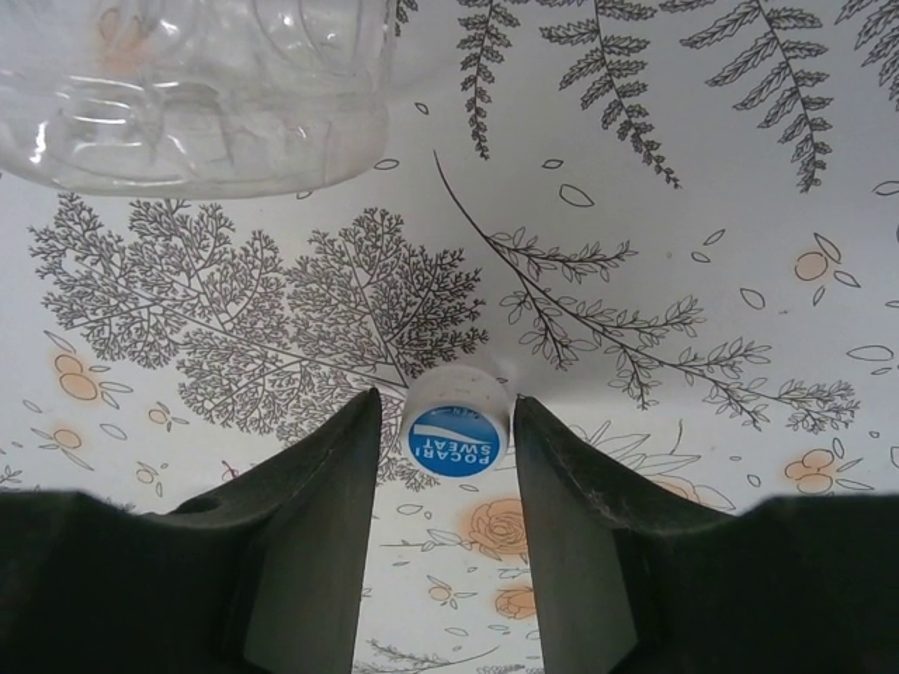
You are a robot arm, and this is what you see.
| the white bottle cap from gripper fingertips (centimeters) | 1.3 |
